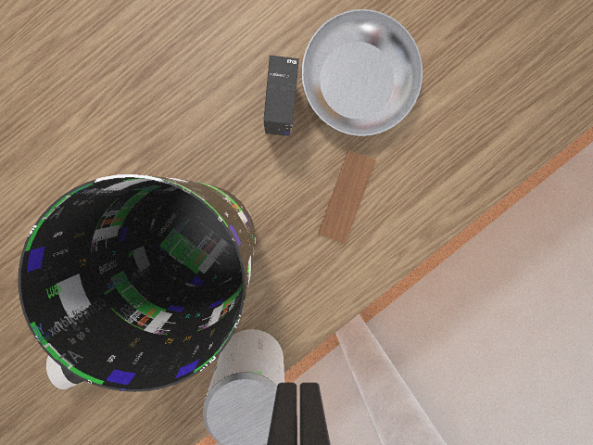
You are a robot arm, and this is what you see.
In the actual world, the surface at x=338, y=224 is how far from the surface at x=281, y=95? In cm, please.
16

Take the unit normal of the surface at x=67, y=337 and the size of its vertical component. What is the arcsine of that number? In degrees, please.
0

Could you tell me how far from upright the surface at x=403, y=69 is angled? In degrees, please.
53

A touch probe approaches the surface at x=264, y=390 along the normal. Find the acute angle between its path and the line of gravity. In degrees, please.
2

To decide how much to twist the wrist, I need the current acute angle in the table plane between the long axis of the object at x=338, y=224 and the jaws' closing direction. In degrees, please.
70

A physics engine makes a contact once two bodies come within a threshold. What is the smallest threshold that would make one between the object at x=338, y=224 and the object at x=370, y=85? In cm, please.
2

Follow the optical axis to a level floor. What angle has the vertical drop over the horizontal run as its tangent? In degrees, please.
84

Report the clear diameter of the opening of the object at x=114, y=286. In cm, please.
12

